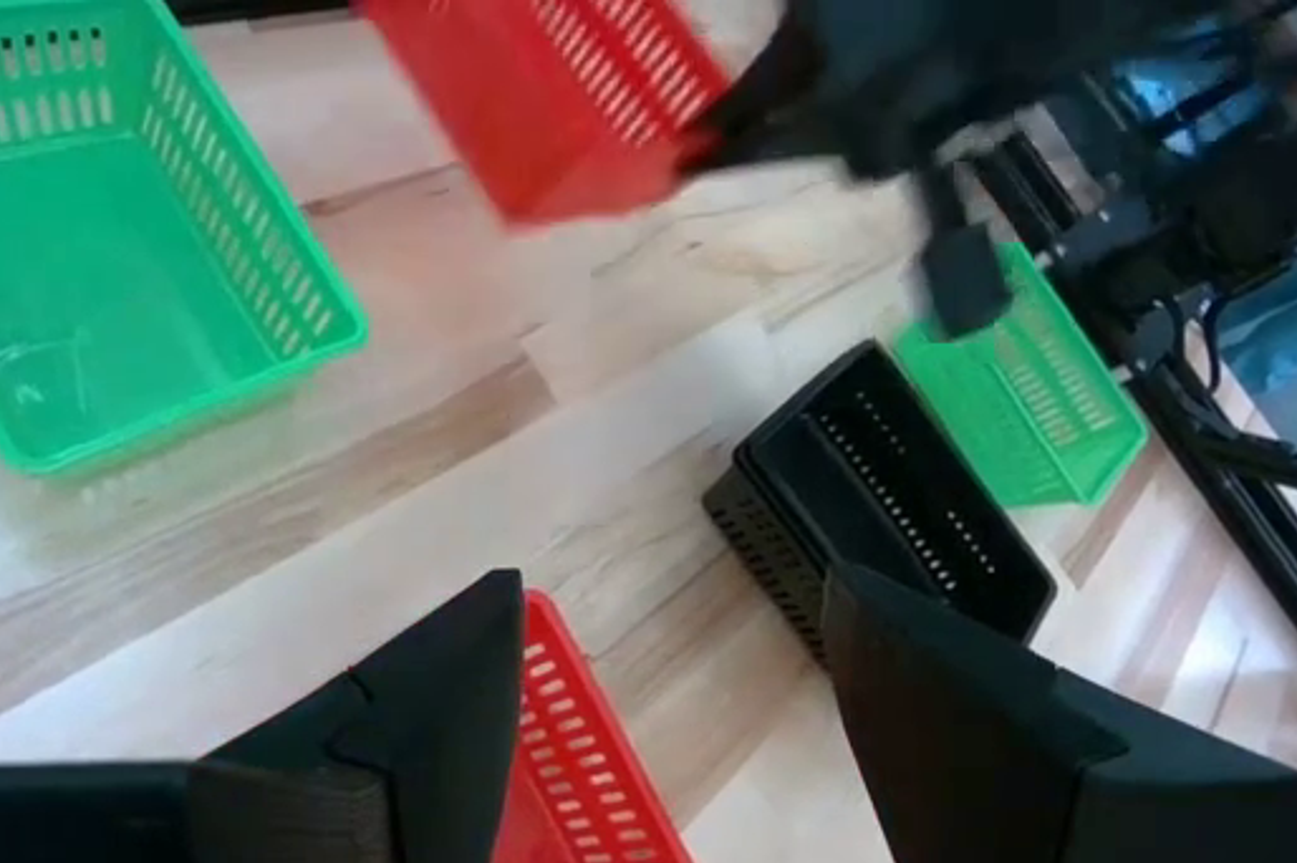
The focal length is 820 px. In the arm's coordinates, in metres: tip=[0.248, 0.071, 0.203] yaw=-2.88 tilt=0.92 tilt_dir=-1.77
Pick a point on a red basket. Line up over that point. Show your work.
Red basket: at (586, 844)
Spot straight below the gripper: (314, 755)
Gap right in the picture ~ 0.097 m
Gap up in the picture ~ -0.027 m
Picture right, in the arm's axes = (cos(yaw), sin(yaw)) = (cos(-2.88), sin(-2.88)) = (-0.966, -0.259)
Picture up, in the arm's axes = (-sin(yaw), cos(yaw)) = (0.259, -0.966)
Move = gap right * picture right + gap up * picture up = 0.097 * (-0.966, -0.259) + (-0.027) * (0.259, -0.966) = (-0.101, 0.001) m
New position = tip + move = (0.248, 0.071) + (-0.101, 0.001) = (0.147, 0.072) m
Length of the move = sqrt((-0.101)**2 + 0.001**2) = 0.101 m
Lined up to begin with (within 0.02 m)? 0.101 >= 0.02, so no
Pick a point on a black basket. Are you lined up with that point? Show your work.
Black basket: at (851, 488)
Spot straight below the gripper: (314, 755)
Gap right in the picture ~ 0.255 m
Gap up in the picture ~ 0.146 m
Picture right, in the arm's axes = (cos(yaw), sin(yaw)) = (cos(-2.88), sin(-2.88)) = (-0.966, -0.259)
Picture up, in the arm's axes = (-sin(yaw), cos(yaw)) = (0.259, -0.966)
Move = gap right * picture right + gap up * picture up = 0.255 * (-0.966, -0.259) + 0.146 * (0.259, -0.966) = (-0.209, -0.207) m
New position = tip + move = (0.248, 0.071) + (-0.209, -0.207) = (0.039, -0.136) m
Length of the move = sqrt((-0.209)**2 + (-0.207)**2) = 0.294 m
Lined up (within 0.02 m)? 0.294 >= 0.02, so no
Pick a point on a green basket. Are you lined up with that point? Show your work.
Green basket: at (117, 281)
Spot straight below the gripper: (314, 755)
Gap right in the picture ~ -0.095 m
Gap up in the picture ~ 0.162 m
Picture right, in the arm's axes = (cos(yaw), sin(yaw)) = (cos(-2.88), sin(-2.88)) = (-0.966, -0.259)
Picture up, in the arm's axes = (-sin(yaw), cos(yaw)) = (0.259, -0.966)
Move = gap right * picture right + gap up * picture up = -0.095 * (-0.966, -0.259) + 0.162 * (0.259, -0.966) = (0.134, -0.132) m
New position = tip + move = (0.248, 0.071) + (0.134, -0.132) = (0.382, -0.061) m
Length of the move = sqrt(0.134**2 + (-0.132)**2) = 0.188 m
Lined up (within 0.02 m)? 0.188 >= 0.02, so no
